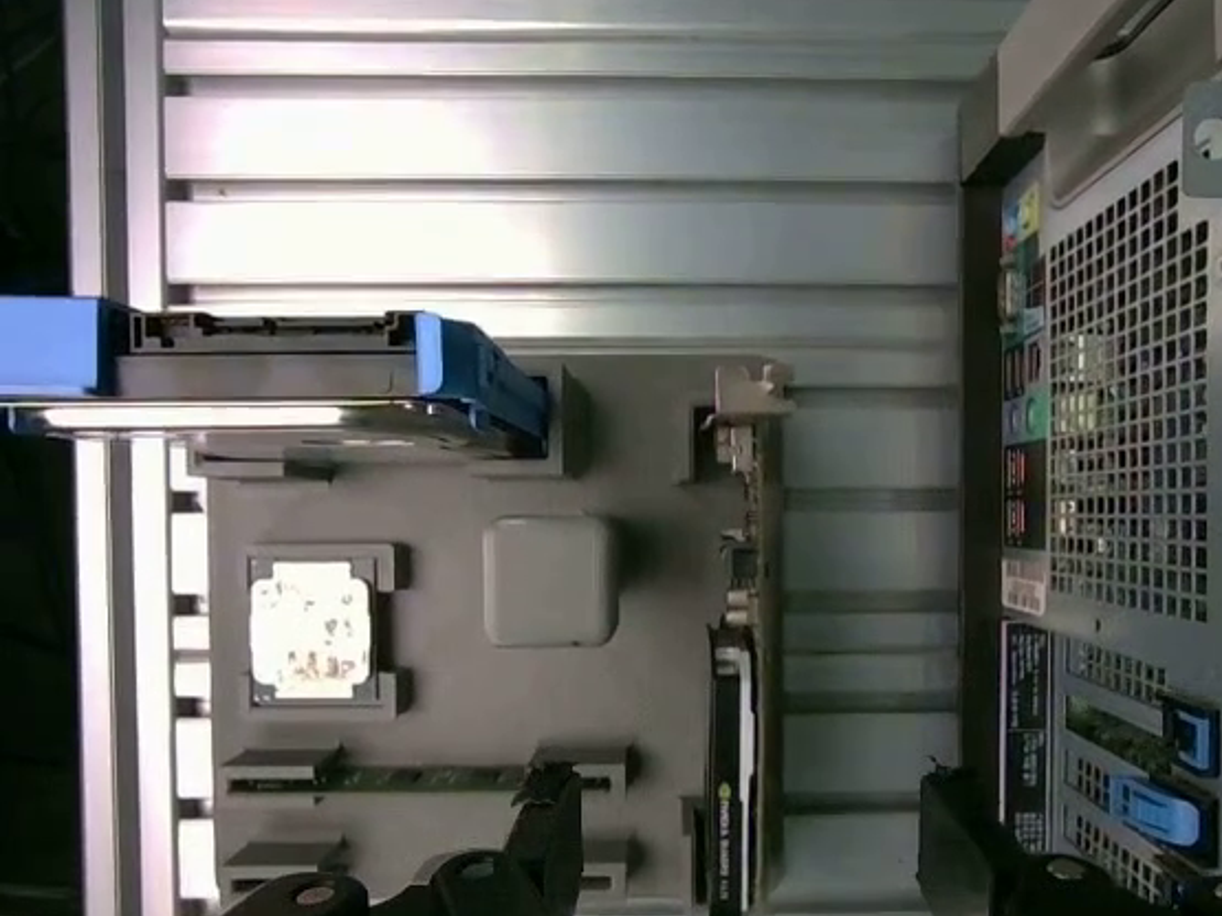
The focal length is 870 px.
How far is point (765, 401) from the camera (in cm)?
20.9
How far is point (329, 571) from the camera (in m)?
0.313
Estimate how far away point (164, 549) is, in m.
0.333
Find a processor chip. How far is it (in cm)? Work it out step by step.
Location: (311, 613)
Edge pixels: (310, 562), (310, 699)
Span in the image = 699 - 562 = 137 px
Physical span: about 5.0 cm
Distance = focal length * physical span / span in the image = 870 * 5.0 / 137 = 31.8 cm
